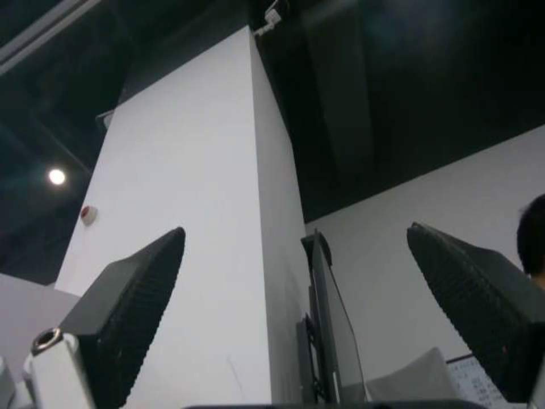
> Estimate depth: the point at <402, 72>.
2.420 metres
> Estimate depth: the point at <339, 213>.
3.106 metres
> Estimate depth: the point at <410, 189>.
2.929 metres
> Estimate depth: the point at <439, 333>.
2.306 metres
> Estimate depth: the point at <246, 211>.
1.150 metres
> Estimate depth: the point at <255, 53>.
1.856 metres
